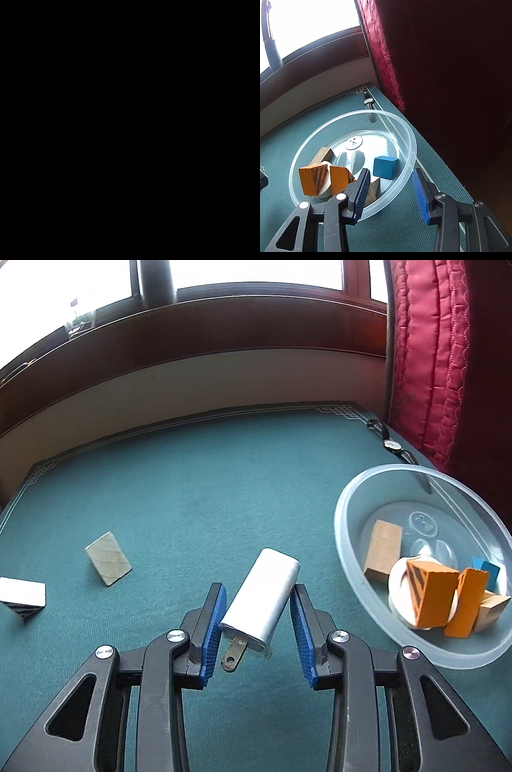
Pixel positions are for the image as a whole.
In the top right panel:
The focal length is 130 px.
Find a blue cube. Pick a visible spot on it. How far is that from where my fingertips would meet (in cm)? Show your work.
Where the fingertips would meet: at (393, 173), depth ≈ 12.9 cm
Blue cube: at (385, 166), depth ≈ 18.0 cm
Forward = object depth - fingertip depth = 18.0 - 12.9 = 5.1 cm
Right of the fingertips ≈ -1.1 cm
Down from the fingertips ≈ 0.4 cm
Total distance = sqrt(forward^2 + right^2 + down^2) = sqrt(5.1^2 + (-1.1)^2 + 0.4^2) = 5.2 cm
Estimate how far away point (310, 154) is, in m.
0.232
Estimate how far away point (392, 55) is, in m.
0.259
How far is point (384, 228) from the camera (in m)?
0.129
